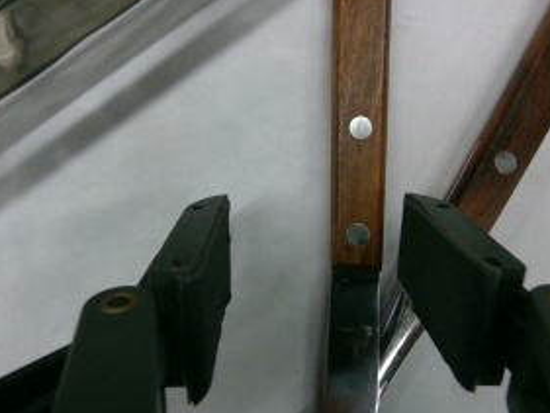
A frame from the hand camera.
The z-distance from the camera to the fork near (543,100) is 11.2 centimeters.
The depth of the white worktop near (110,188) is 11.9 centimeters.
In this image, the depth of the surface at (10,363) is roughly 11.7 centimeters.
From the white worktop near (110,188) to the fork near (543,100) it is 12.0 centimeters.
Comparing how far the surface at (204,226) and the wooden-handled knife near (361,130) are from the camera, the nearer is the surface at (204,226).
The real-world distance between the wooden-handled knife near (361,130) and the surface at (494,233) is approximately 4.9 centimeters.
